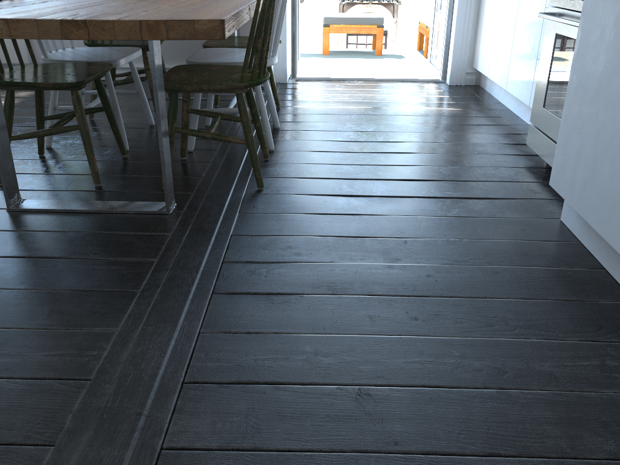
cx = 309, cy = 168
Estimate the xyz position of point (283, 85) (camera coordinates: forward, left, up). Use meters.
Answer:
(4.04, 0.20, 0.63)

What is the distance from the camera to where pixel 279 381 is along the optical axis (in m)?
1.21

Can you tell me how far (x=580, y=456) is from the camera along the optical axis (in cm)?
103

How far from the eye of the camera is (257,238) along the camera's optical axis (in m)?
1.83

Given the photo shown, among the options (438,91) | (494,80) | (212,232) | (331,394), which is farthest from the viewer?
(438,91)

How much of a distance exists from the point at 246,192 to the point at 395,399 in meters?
1.19

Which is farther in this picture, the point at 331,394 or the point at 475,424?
the point at 331,394

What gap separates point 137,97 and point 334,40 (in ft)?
29.5

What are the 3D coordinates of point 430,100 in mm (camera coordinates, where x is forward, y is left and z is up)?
(3661, -829, 472)

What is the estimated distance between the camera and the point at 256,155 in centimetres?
218

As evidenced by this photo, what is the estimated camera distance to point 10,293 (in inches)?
59.5

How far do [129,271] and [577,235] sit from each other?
150cm

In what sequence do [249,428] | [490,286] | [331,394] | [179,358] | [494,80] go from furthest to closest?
[494,80] > [490,286] > [179,358] > [331,394] > [249,428]

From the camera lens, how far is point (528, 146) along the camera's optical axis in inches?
101

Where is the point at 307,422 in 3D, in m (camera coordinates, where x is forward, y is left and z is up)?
(1.10, 0.01, -0.52)

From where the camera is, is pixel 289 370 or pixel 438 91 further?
pixel 438 91

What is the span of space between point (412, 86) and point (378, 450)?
130 inches

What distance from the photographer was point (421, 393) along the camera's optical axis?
118cm

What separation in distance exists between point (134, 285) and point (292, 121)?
1759 mm

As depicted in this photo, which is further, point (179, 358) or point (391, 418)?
point (179, 358)

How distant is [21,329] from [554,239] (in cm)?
166

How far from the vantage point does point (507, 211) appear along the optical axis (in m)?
2.05

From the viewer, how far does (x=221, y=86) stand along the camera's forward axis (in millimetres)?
2040
